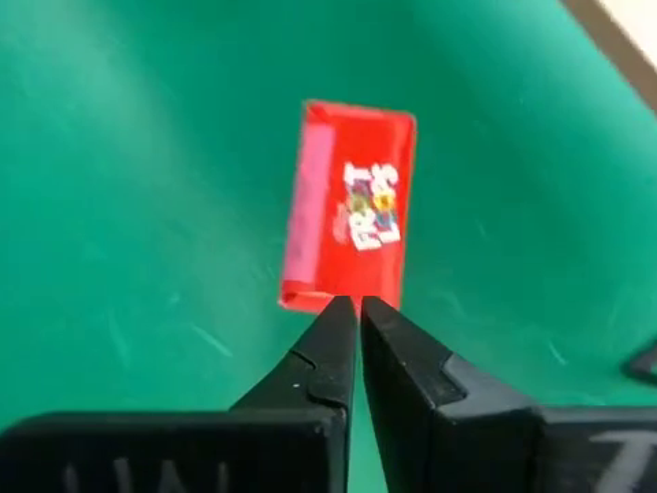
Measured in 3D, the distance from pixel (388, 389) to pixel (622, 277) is 25.1 cm.
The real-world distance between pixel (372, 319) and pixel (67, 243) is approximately 25.8 cm.
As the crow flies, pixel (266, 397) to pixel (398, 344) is 2.8 cm.
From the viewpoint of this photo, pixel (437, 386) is 6.4 cm away.
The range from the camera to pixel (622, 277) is 26.8 cm.
